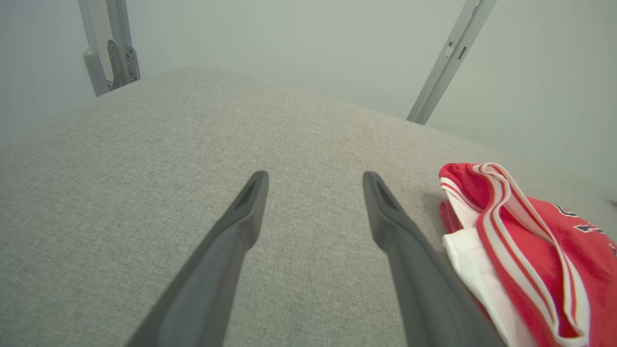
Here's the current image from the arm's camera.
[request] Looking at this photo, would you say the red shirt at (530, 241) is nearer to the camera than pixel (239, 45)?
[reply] Yes.
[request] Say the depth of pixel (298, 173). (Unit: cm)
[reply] 25.3 centimetres.
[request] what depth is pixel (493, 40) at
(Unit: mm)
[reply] 632 millimetres.
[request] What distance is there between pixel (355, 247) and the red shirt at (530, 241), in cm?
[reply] 15.1 centimetres.
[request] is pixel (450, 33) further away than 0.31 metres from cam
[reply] Yes.
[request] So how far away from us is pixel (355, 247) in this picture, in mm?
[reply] 201 millimetres.
